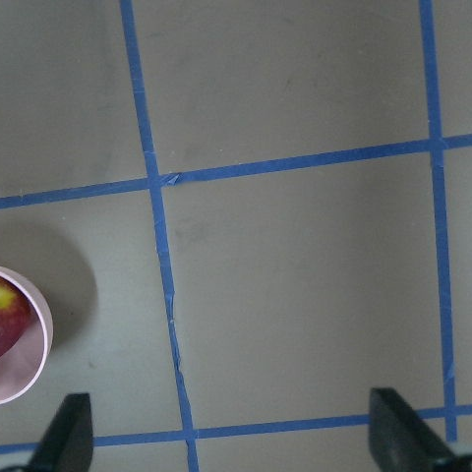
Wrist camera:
[INFO] the bowl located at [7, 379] observed depth (millimetres): 401
[INFO] the bowl lateral side vs the fingertips: left
